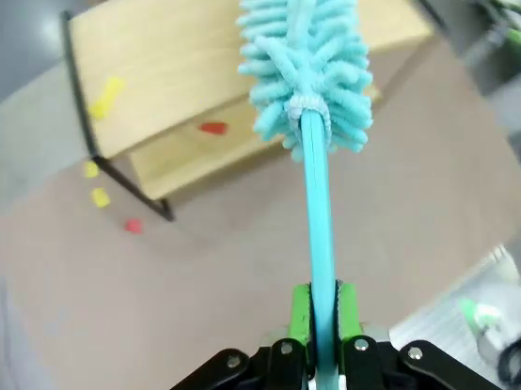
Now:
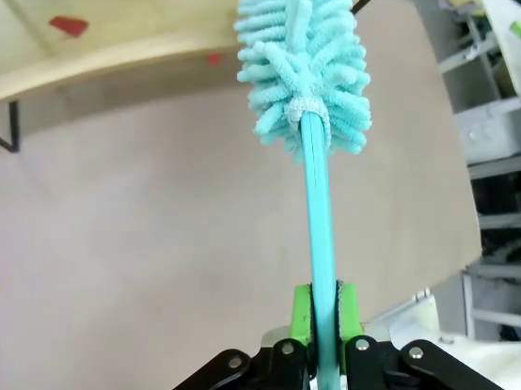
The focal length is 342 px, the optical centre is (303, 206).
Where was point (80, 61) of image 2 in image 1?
[233, 151]
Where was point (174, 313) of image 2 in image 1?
hidden
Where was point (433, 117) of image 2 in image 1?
[471, 114]
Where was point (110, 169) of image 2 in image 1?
[253, 216]
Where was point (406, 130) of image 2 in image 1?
[453, 130]
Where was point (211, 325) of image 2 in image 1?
hidden
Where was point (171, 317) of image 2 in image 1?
hidden
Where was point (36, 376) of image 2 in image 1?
hidden
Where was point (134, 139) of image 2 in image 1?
[264, 191]
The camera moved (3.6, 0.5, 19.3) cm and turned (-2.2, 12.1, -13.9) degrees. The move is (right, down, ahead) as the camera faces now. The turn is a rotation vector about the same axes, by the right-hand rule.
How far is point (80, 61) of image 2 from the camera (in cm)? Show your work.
Same point in image 1: (233, 151)
Lens distortion: too large to triangulate
Estimated depth ≈ 25.1 cm
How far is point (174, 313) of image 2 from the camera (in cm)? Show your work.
Same point in image 1: hidden, so can't triangulate
Estimated depth ≈ 42.6 cm
